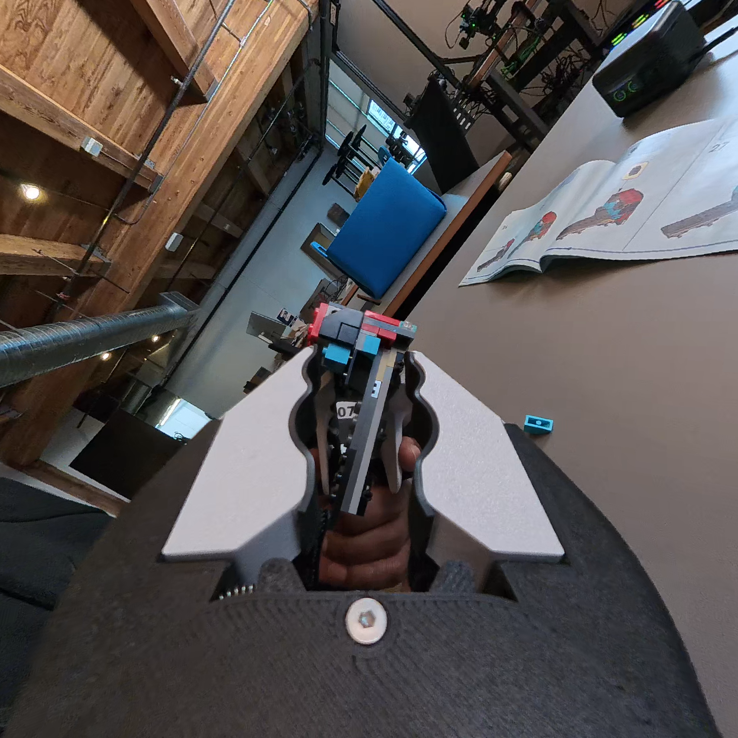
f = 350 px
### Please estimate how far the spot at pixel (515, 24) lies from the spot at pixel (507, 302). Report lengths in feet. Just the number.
9.2

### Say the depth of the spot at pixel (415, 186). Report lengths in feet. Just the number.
4.0

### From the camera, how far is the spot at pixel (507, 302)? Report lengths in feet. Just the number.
1.2

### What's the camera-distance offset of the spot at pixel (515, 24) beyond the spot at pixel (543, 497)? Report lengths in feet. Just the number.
7.0

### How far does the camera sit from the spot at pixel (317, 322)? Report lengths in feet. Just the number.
0.5

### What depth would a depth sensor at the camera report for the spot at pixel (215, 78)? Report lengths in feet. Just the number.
13.2

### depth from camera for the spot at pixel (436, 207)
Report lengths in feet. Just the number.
4.1

